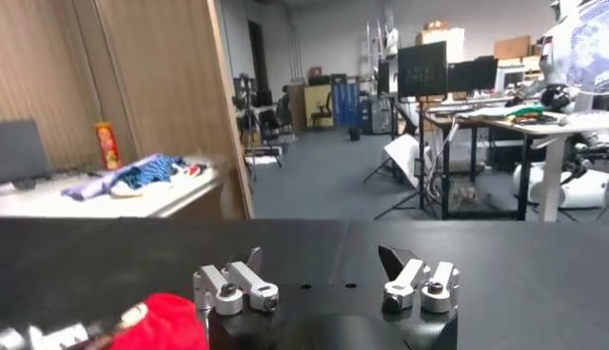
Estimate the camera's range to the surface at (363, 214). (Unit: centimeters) 258.7 cm
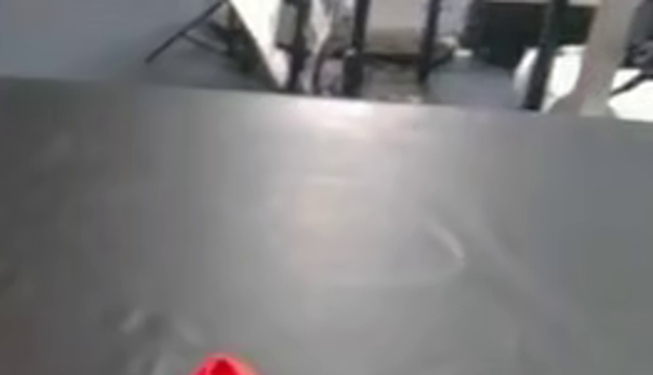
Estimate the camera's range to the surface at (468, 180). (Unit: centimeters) 41.9 cm
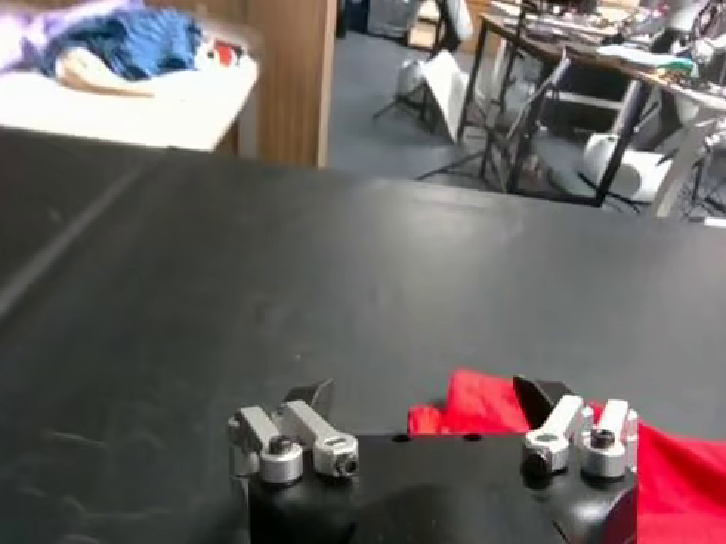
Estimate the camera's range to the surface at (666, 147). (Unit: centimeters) 264.7 cm
